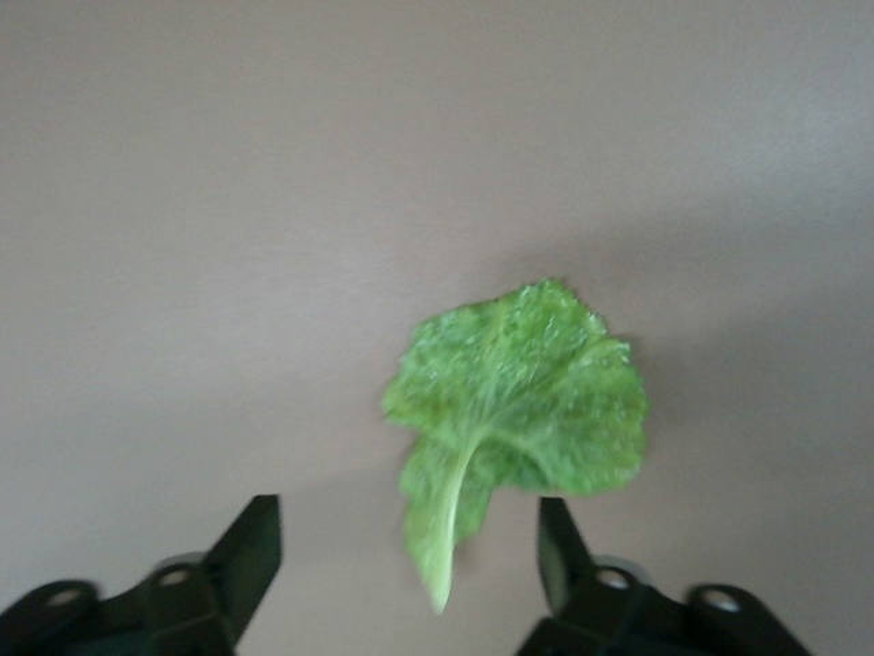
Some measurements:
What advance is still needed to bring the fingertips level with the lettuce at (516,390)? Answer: 10.5 centimeters
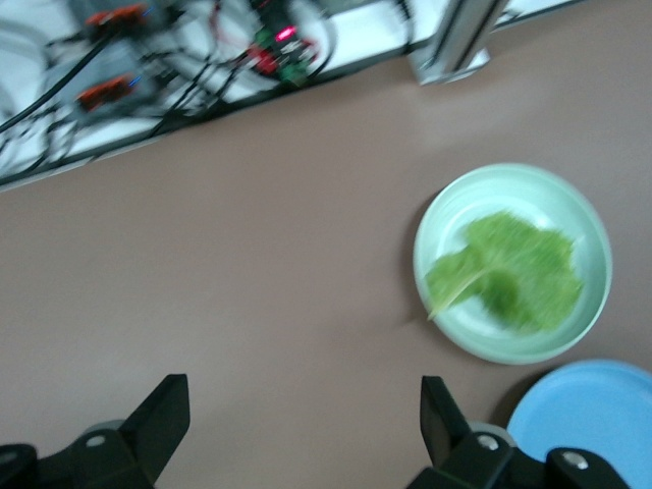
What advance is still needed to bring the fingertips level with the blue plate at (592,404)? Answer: 21.5 centimeters
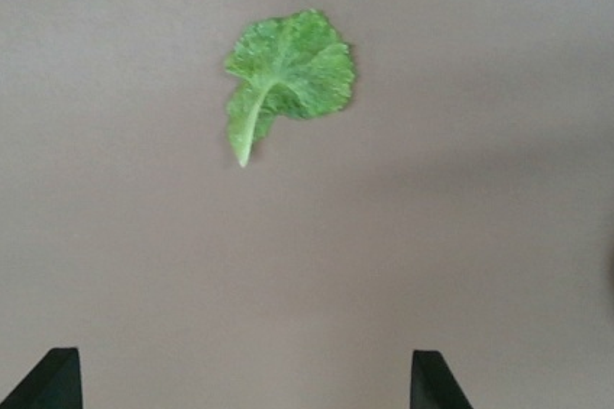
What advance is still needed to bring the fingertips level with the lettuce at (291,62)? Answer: 42.5 centimeters
